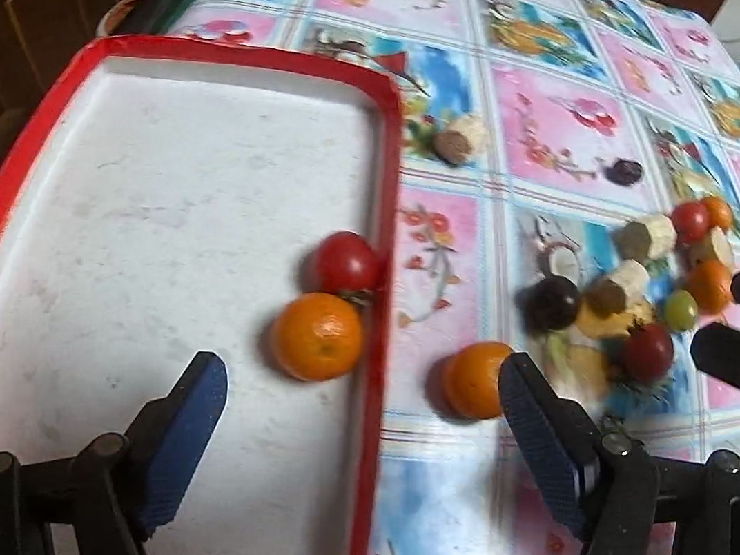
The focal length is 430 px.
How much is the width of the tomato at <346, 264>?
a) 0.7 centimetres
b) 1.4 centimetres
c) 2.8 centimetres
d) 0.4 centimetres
c

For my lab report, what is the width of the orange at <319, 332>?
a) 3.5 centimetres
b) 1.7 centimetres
a

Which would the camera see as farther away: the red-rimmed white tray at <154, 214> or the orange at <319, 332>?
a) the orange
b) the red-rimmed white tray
b

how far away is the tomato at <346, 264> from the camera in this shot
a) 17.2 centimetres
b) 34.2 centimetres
a

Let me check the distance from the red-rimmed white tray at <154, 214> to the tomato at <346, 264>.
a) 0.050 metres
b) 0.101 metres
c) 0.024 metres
b

